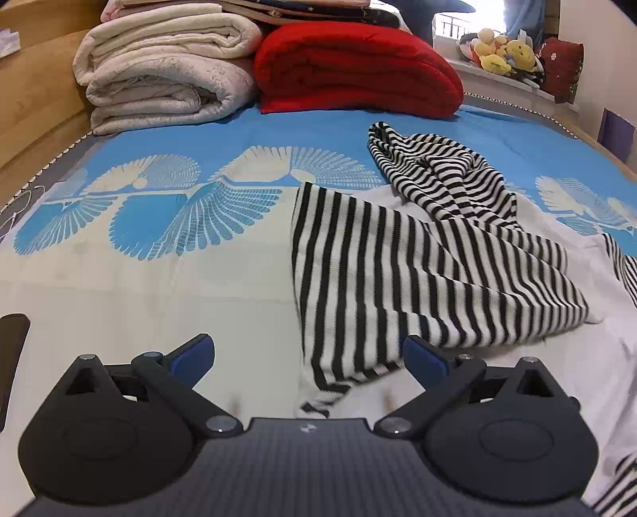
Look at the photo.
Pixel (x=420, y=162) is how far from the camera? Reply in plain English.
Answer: Roughly 42.6 centimeters from the viewpoint.
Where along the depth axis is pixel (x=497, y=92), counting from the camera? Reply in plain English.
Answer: 100.0 centimeters, roughly.
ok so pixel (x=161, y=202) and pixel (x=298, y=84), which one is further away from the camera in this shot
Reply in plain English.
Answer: Farther: pixel (x=298, y=84)
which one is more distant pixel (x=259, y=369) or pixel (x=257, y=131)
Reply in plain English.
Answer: The more distant is pixel (x=257, y=131).
